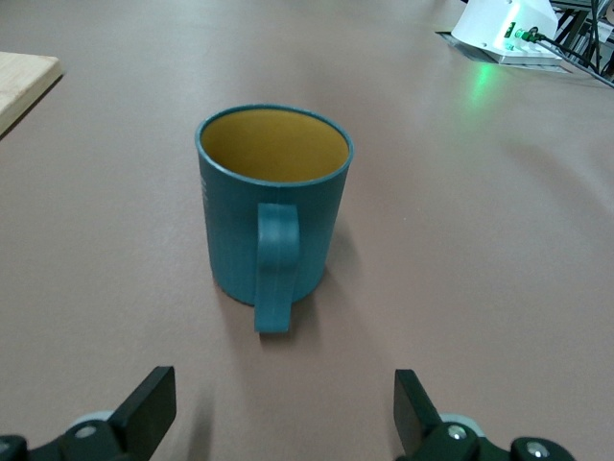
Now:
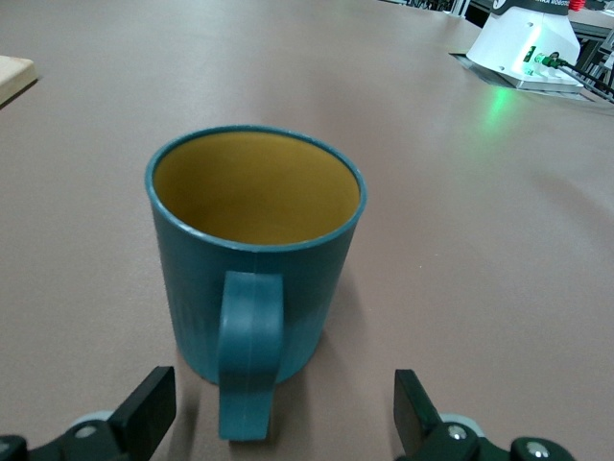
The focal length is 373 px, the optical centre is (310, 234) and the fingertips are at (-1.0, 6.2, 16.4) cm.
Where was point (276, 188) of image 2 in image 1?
[285, 152]
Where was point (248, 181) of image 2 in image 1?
[264, 147]
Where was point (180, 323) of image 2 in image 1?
[220, 253]
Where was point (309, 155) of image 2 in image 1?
[310, 125]
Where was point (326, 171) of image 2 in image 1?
[323, 137]
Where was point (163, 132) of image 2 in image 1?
[178, 117]
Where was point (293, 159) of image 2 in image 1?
[297, 129]
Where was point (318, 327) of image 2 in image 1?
[323, 257]
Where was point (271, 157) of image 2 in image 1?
[281, 126]
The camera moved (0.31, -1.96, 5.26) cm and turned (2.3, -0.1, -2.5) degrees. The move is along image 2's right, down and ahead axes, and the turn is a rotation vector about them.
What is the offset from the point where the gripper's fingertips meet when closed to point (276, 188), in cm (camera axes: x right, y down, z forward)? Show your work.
In image 1: (285, 152)
Lens distortion: small
With the camera's turn undone = (285, 152) rotated by (-2.3, 0.1, 2.5) degrees = (289, 167)
Parallax in y = 167 - 188 = -21 px
Pixels from centre = 167 - 234 = -67 px
Depth = (focal length * move down - pixels from centre * move ahead) / parallax = (373 * (-1.96) - (-67) * 5.26) / (-21) = (-731.08 - (-352.42)) / (-21) = -378.66 / (-21) = 18.0 cm
Right of the camera = (x - centre x) * depth / focal length = (276 - 310) * 18.0 / 373 = -1.6 cm
Down from the camera = (y - centre y) * depth / focal length = (188 - 234) * 18.0 / 373 = -2.2 cm
Offset = (right, down, depth) - fingertips = (-1.6, -2.2, 18.0) - (-1.0, 6.2, 16.4) = (-0.6, -8.4, 1.6) cm
Between the fingers? no
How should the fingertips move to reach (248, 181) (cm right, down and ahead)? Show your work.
In image 1: (264, 147)
Lens distortion: small, but there's too little parallax to triangulate reliably
Depth ≈ 17.2 cm
Right of the camera = (x - centre x) * depth / focal length = (248 - 310) * 17.2 / 373 = -2.9 cm
Down from the camera = (y - centre y) * depth / focal length = (181 - 234) * 17.2 / 373 = -2.4 cm
Offset = (right, down, depth) - fingertips = (-2.9, -2.4, 17.2) - (-1.0, 6.2, 16.4) = (-1.9, -8.6, 0.8) cm
Between the fingers? no
